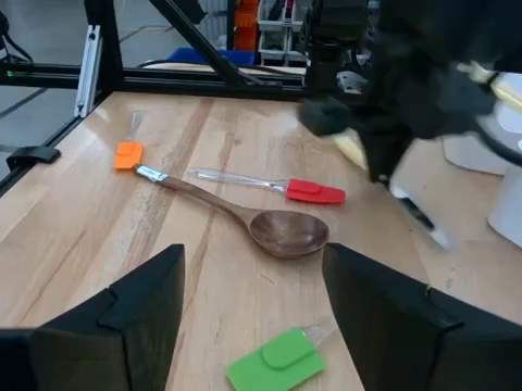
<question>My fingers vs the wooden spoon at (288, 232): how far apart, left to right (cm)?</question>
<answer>Right by 5.0 centimeters</answer>
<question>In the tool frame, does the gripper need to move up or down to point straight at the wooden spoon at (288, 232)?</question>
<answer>Down</answer>
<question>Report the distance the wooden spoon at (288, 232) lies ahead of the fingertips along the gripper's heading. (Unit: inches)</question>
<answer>7.1 inches</answer>
